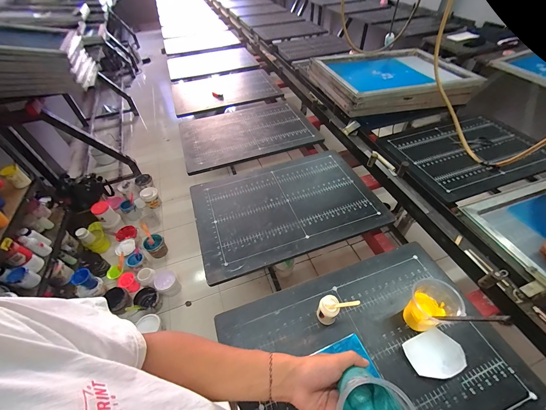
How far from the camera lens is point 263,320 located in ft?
1.88

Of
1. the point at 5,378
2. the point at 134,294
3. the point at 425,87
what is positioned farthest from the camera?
the point at 134,294

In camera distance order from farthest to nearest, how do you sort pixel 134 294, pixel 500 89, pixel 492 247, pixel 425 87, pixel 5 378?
1. pixel 500 89
2. pixel 134 294
3. pixel 425 87
4. pixel 492 247
5. pixel 5 378

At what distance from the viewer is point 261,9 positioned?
85.40 inches

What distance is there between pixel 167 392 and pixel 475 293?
2.342ft

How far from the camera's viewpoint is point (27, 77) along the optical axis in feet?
4.30

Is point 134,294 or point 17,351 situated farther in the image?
point 134,294

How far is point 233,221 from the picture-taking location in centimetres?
77.1

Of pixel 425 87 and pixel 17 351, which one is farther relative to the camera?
pixel 425 87

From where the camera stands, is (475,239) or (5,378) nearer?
(5,378)

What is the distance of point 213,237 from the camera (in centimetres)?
73.1

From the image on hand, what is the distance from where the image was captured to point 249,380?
34.4cm

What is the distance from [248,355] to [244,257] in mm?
334

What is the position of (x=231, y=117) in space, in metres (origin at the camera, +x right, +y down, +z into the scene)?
(-0.199, -0.418, 1.138)

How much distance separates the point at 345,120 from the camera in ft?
3.34

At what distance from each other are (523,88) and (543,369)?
1.68 metres

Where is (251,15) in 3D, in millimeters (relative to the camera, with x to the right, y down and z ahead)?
(-192, -1703, 2154)

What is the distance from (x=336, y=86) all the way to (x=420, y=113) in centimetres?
40.5

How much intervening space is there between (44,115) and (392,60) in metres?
2.20

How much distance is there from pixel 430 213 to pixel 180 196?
1702 mm

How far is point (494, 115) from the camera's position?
1.76 meters

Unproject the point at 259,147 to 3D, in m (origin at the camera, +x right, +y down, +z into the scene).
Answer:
(-0.057, -0.241, 1.006)

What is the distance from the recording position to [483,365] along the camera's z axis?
0.49m
